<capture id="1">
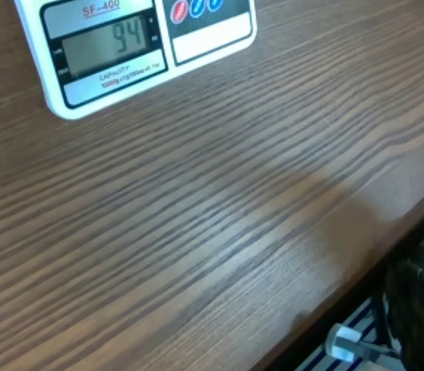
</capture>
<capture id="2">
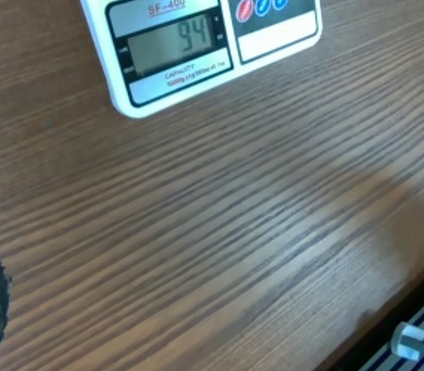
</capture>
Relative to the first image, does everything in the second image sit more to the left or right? right
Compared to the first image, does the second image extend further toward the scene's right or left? left
